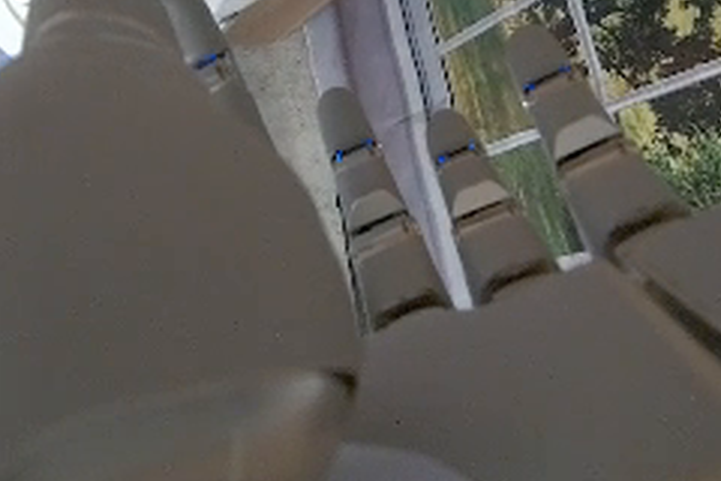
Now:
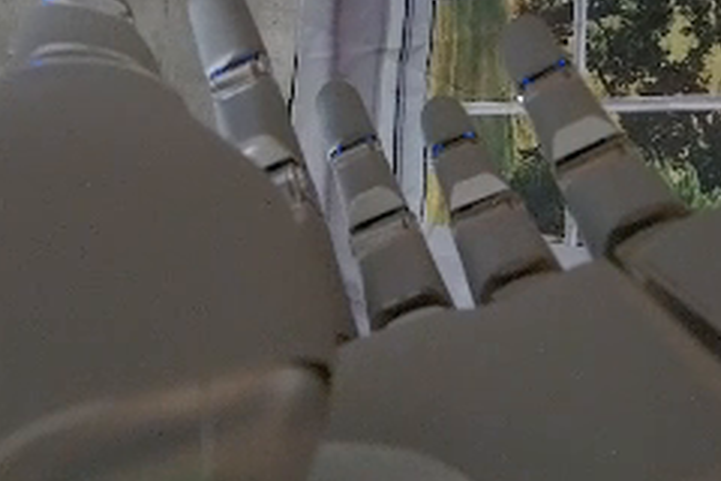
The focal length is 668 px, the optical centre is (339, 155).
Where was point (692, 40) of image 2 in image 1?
[693, 11]
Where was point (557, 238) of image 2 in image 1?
hidden
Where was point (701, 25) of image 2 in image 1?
out of view
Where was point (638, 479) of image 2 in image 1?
on the gripper
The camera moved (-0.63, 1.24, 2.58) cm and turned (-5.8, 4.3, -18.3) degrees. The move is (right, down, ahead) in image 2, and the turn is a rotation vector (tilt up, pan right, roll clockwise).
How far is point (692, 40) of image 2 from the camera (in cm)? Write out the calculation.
Match in image 1: (693, 11)
Lens distortion: small, but non-square pixels can throw off triangulation
Depth ≈ 57.5 cm
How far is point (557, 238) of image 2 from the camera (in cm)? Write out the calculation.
Match in image 1: hidden, so can't triangulate
Depth ≈ 66.6 cm
